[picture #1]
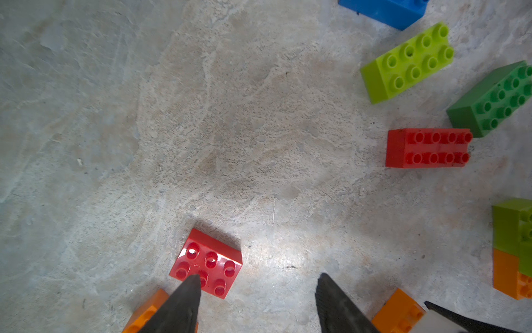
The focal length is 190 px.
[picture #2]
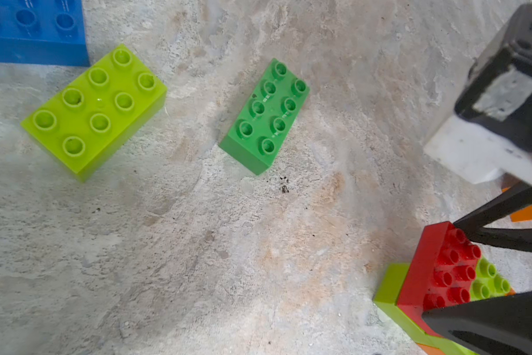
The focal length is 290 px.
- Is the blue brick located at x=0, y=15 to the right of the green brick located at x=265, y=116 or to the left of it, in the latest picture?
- Left.
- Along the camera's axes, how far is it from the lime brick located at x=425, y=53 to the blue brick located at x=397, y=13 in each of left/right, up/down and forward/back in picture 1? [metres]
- 0.023 meters to the left, then 0.029 meters up, then 0.001 meters back.
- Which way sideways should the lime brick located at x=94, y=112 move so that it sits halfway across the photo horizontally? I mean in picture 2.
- Right.
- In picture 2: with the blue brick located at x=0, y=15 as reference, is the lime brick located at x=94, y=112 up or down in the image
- Down.
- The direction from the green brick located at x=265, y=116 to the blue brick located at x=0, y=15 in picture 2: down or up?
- Up.
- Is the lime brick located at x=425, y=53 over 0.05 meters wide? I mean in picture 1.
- No.
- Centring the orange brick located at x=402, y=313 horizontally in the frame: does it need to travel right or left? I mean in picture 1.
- Left.
